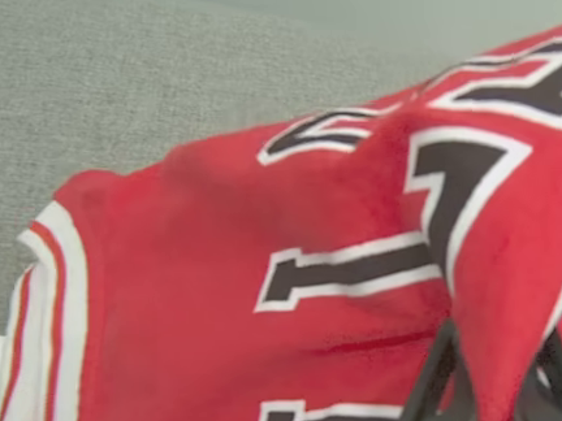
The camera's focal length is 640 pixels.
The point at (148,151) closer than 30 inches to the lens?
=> yep
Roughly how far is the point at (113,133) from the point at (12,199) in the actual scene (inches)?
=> 2.1 inches
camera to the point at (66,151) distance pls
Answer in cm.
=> 30.9 centimeters
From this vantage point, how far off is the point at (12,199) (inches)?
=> 11.4 inches
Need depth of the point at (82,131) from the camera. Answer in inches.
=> 12.5 inches
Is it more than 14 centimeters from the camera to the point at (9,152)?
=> yep
